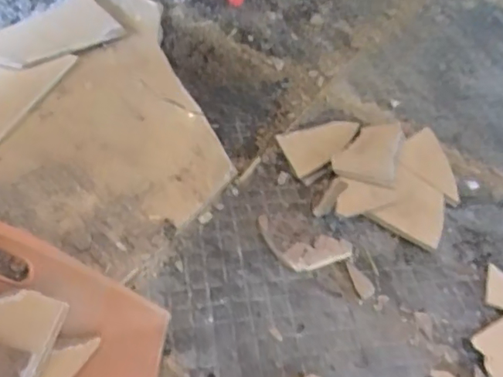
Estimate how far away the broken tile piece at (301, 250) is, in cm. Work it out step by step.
Edges: (258, 227), (352, 255)
Actual span ≈ 12.2 cm
Apparent span = √((352 - 258)² + (255 - 227)²) = 98 px
Focal length ≈ 540 px
Distance from the camera = focal length × actual span / apparent span = 540 × 12.2 / 98 = 67.2 cm
